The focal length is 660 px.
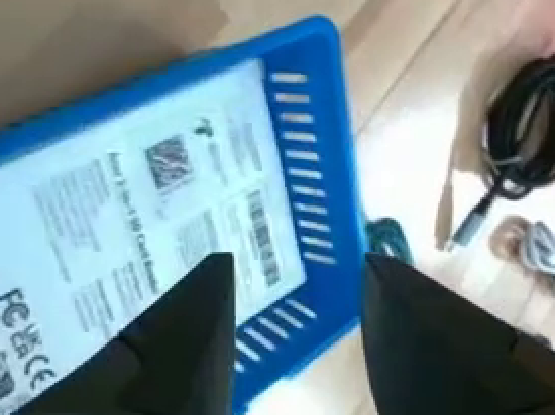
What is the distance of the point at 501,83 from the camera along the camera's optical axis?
38.1 cm

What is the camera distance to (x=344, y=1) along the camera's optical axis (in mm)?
279

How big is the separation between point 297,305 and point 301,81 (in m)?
0.081

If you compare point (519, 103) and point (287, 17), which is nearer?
point (287, 17)

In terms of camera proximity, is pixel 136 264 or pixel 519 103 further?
pixel 519 103

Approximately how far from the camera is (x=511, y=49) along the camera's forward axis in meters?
0.380

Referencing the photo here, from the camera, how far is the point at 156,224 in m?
0.194

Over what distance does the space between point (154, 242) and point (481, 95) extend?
242 millimetres

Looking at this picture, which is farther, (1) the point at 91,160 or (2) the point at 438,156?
(2) the point at 438,156

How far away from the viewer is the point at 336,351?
33.1cm

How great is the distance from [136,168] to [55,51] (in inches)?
1.93

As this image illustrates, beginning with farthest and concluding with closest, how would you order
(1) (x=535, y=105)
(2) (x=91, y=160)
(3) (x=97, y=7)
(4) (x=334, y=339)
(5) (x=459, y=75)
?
(1) (x=535, y=105)
(5) (x=459, y=75)
(4) (x=334, y=339)
(3) (x=97, y=7)
(2) (x=91, y=160)

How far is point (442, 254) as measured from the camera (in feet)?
1.242

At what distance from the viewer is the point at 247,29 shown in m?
0.247

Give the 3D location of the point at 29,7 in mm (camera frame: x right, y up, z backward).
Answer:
(-75, 60, -191)

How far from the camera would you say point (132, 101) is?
164 mm

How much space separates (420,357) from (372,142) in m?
0.240

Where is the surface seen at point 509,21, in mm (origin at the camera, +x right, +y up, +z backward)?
(131, 106, -371)

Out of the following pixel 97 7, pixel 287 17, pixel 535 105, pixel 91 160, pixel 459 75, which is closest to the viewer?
pixel 91 160

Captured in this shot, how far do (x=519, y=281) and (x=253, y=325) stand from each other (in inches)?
11.02

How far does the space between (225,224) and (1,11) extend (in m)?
0.093

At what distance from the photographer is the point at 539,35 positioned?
39.6cm

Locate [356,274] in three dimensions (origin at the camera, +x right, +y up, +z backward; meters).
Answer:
(0.028, -0.024, -0.236)
